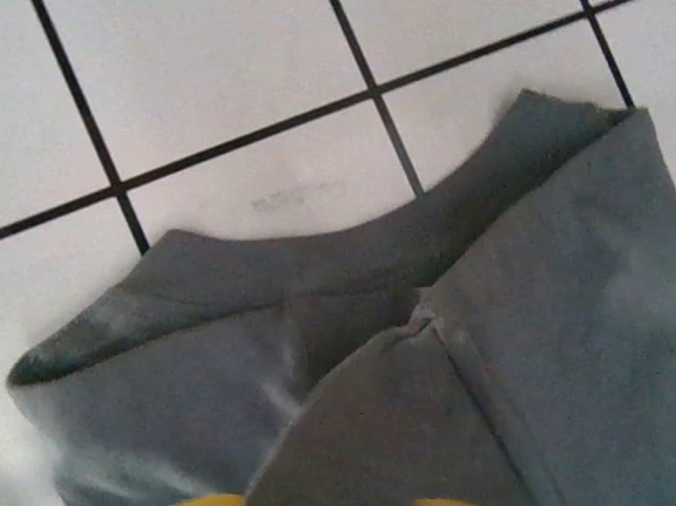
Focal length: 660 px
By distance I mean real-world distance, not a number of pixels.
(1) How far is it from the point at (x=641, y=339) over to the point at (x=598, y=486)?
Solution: My estimate is 0.060m.
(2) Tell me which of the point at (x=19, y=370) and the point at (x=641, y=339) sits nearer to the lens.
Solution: The point at (x=19, y=370) is in front.
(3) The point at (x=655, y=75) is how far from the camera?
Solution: About 0.278m.
